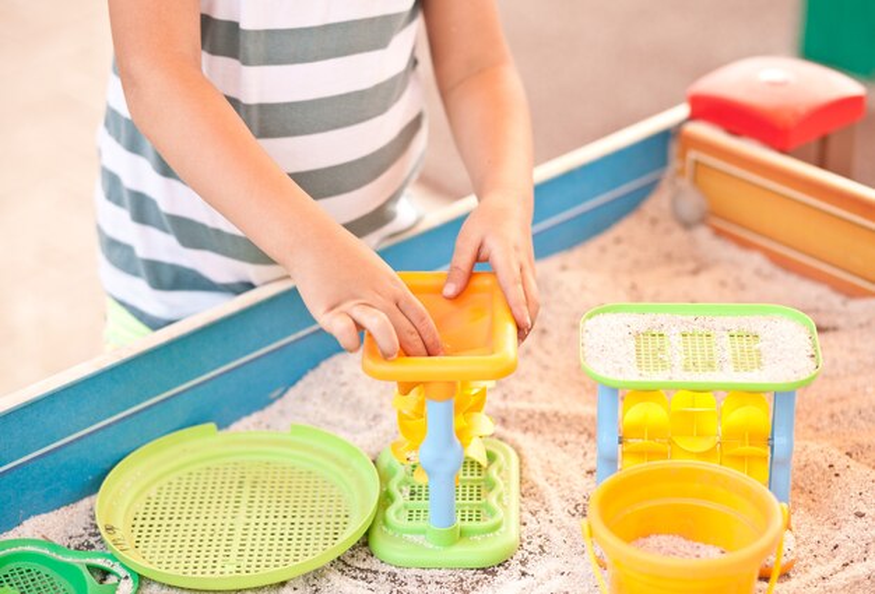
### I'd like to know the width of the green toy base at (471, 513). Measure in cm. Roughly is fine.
That'd be about 13 cm.

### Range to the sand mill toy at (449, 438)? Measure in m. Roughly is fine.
1.68 m or so.

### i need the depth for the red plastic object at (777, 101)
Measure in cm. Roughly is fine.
Close to 223 cm.

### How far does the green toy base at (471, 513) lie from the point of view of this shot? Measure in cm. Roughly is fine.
Maybe 178 cm.

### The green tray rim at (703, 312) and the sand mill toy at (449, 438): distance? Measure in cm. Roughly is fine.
25 cm

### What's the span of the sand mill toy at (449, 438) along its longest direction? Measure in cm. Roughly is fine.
Best guess, 24 cm.

